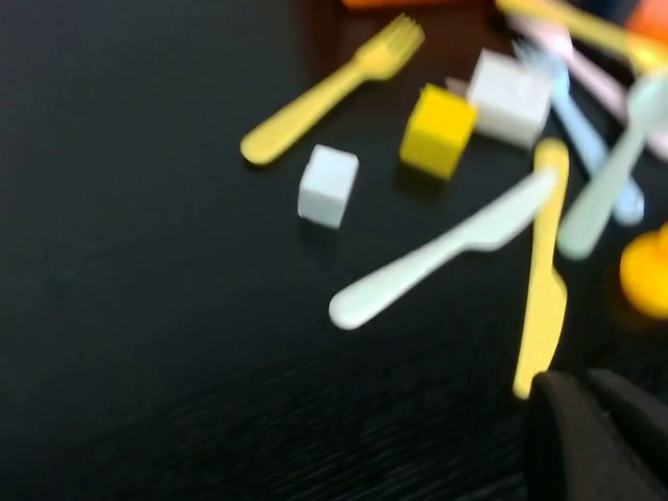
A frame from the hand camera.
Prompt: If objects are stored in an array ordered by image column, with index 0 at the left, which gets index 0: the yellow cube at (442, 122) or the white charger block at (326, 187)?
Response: the white charger block

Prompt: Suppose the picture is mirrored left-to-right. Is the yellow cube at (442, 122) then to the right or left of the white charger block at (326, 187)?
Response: left

